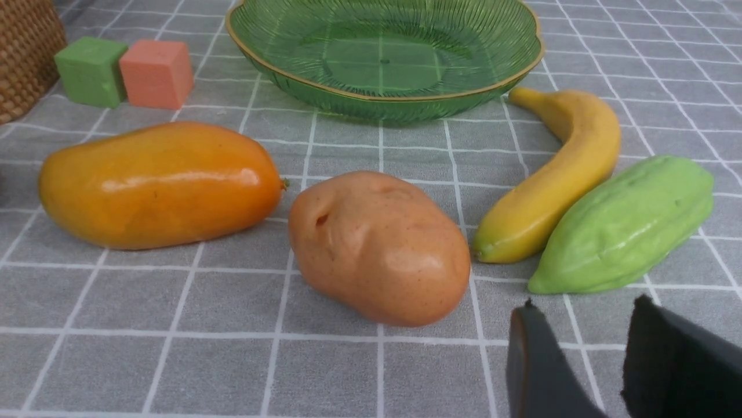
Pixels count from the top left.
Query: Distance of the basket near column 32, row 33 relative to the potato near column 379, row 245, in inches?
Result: About 12.5 inches, straight-line.
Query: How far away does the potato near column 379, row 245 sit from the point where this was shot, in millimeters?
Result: Approximately 218 millimeters.
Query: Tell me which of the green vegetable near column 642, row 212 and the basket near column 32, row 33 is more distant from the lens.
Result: Looks like the basket.
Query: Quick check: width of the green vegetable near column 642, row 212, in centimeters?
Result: My estimate is 4.8 centimeters.
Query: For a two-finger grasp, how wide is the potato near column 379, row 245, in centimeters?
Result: Maybe 8.8 centimeters.
